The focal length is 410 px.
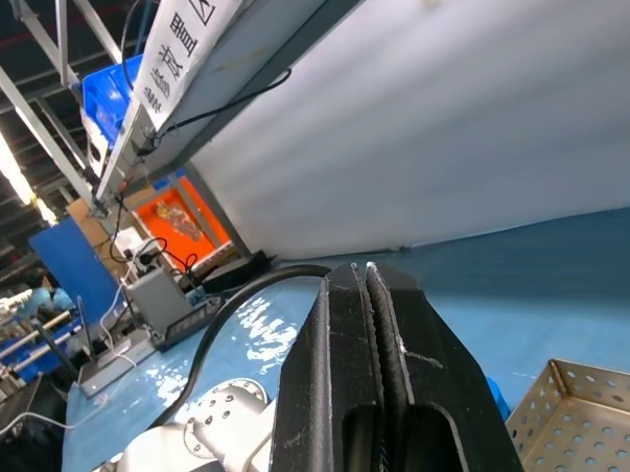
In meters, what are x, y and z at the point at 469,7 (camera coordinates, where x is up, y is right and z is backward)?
(0.273, 0.185, -0.483)

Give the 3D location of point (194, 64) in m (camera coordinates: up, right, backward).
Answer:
(0.152, -0.106, -0.357)

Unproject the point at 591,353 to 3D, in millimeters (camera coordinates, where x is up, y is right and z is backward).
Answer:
(-99, 234, -343)

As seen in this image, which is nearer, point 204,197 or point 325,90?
point 325,90

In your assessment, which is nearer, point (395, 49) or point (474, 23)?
point (474, 23)

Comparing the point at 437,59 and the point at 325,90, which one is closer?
the point at 437,59

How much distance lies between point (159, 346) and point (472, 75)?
88.9cm

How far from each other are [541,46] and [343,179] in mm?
419

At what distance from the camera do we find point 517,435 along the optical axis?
0.975 feet

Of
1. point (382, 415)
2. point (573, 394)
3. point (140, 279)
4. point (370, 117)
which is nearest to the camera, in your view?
point (382, 415)

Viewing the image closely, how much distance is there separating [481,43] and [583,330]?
34.9cm

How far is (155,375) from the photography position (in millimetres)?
879

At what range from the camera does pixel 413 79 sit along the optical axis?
58.9cm

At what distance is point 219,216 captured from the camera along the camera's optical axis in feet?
4.00

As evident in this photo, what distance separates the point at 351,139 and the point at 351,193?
121mm

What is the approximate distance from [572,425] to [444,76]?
1.436ft

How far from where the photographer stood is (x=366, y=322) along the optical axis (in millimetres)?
72

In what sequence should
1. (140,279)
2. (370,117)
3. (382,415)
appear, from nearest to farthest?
(382,415), (370,117), (140,279)

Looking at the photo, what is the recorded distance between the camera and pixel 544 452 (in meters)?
0.30

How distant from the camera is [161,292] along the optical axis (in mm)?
1081

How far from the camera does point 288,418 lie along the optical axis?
0.199 feet

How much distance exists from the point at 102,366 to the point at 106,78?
737 mm

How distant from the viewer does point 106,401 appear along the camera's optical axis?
2.954 feet
